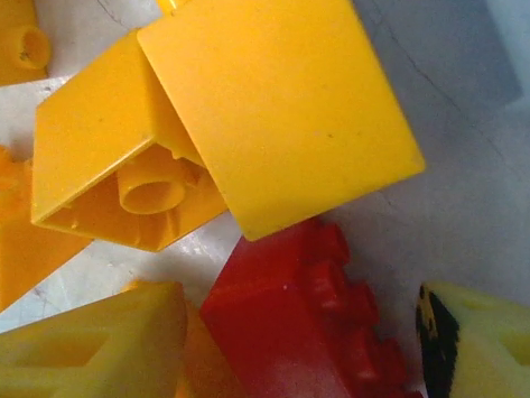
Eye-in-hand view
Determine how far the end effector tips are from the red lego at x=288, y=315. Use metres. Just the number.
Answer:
0.018
